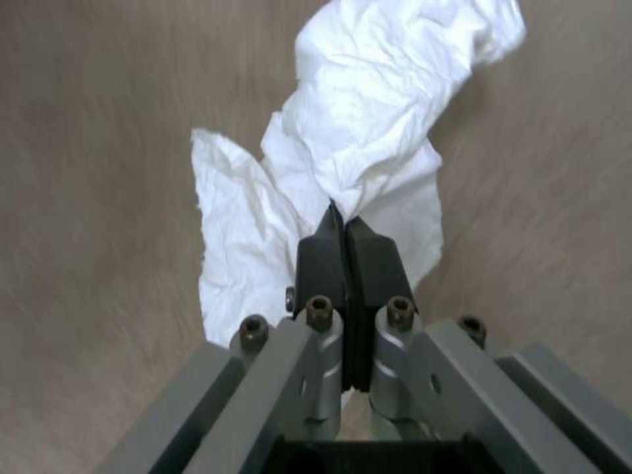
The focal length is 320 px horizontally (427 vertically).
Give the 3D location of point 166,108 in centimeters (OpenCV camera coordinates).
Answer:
(-9.9, -6.3, 21.1)

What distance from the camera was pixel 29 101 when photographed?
0.198 meters

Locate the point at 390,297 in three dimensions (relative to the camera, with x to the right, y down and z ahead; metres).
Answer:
(0.024, 0.015, 0.102)

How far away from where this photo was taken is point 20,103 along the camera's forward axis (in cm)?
19.7

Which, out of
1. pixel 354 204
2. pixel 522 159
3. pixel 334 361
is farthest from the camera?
pixel 522 159

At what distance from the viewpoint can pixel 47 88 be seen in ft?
0.652

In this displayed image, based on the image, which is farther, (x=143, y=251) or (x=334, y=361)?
(x=143, y=251)

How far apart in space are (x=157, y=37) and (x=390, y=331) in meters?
0.198

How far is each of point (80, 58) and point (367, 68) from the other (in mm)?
183

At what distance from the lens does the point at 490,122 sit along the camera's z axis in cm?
19.4

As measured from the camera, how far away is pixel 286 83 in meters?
0.205

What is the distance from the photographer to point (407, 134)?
13.3 cm

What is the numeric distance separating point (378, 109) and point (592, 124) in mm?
151

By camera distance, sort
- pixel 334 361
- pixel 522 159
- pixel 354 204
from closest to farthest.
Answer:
pixel 334 361, pixel 354 204, pixel 522 159

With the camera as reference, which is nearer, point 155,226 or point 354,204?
point 354,204

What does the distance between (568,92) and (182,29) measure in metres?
0.238

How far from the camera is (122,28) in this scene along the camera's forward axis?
0.197 meters

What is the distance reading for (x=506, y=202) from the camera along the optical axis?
0.194m

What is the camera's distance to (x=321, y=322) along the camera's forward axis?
0.093 meters

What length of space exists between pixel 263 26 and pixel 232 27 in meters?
0.020

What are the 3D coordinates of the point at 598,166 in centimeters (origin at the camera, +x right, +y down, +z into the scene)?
(16.9, -3.1, 19.1)

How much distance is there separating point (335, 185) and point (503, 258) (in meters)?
0.128
